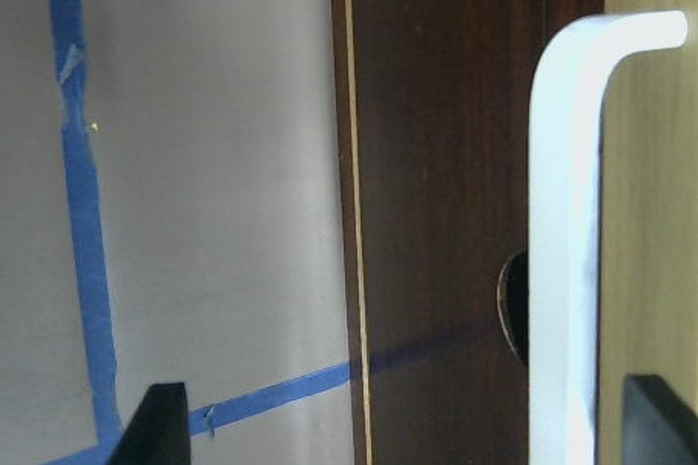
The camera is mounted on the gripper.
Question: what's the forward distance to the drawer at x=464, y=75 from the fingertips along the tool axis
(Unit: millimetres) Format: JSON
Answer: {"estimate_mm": 69}

